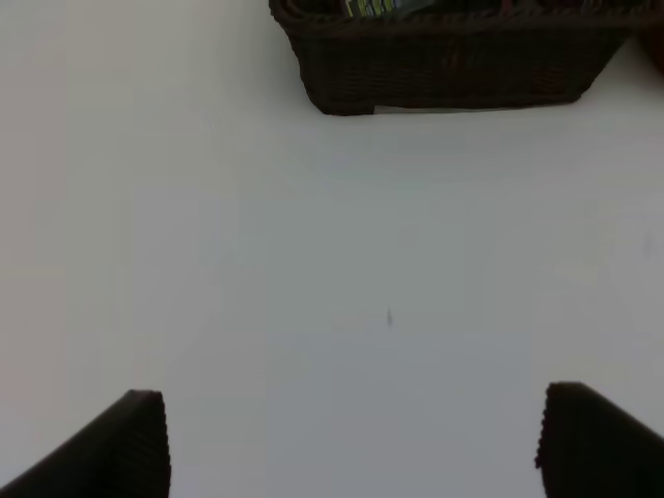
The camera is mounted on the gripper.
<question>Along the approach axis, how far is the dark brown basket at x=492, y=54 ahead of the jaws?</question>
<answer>15.7 in more.</answer>
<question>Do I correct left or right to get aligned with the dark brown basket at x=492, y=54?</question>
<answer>The dark brown basket at x=492, y=54? right.</answer>
